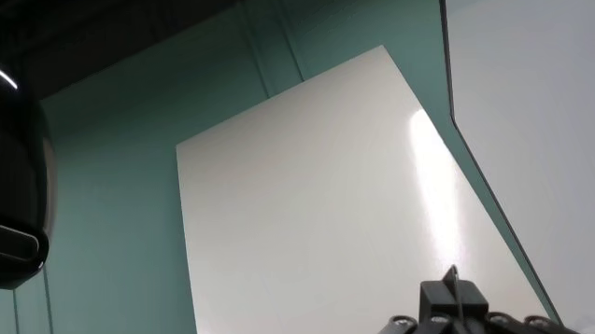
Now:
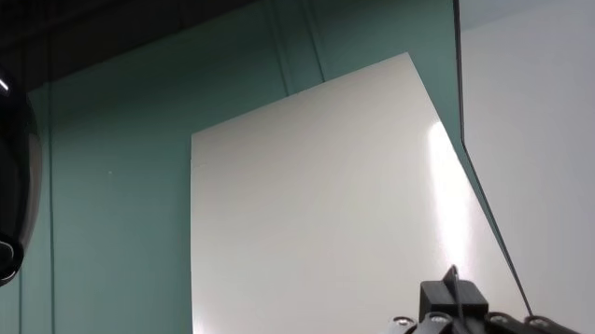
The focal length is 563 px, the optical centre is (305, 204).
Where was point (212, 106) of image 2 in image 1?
[194, 115]
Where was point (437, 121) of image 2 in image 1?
[420, 109]
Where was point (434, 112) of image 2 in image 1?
[416, 101]
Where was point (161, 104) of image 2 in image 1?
[142, 117]
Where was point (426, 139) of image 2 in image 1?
[410, 128]
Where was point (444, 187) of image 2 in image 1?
[433, 172]
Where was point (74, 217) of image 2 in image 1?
[64, 239]
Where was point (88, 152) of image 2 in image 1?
[72, 172]
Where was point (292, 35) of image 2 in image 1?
[267, 39]
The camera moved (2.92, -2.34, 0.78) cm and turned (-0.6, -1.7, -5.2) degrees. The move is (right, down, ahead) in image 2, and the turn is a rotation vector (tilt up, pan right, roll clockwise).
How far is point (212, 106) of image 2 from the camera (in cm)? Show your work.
Same point in image 1: (194, 115)
Lens distortion: small
Corrected for the turn = (194, 115) rotated by (0.6, 1.7, 5.2) degrees = (220, 101)
Shift in x = 220 - 212 = 8 px, too small to triangulate
Estimated depth ≈ 214.5 cm
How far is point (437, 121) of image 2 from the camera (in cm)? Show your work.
Same point in image 1: (420, 109)
Lens distortion: small
Corrected for the turn = (420, 109) rotated by (0.6, 1.7, 5.2) degrees = (446, 114)
Shift in x = 446 - 437 = 9 px, too small to triangulate
Estimated depth ≈ 169.8 cm
